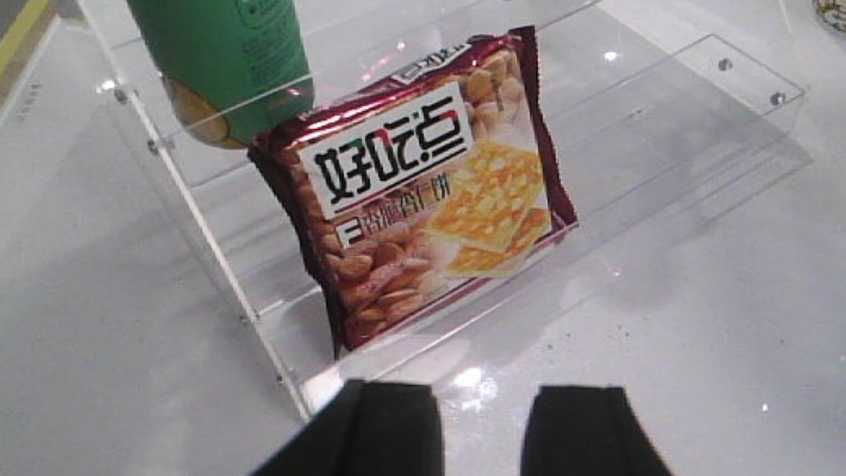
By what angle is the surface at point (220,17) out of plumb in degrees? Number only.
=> 1
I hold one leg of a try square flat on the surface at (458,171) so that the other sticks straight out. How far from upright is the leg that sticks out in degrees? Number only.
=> 74
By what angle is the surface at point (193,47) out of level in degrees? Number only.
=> 89
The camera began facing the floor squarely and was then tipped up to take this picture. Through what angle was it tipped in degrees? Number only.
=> 42
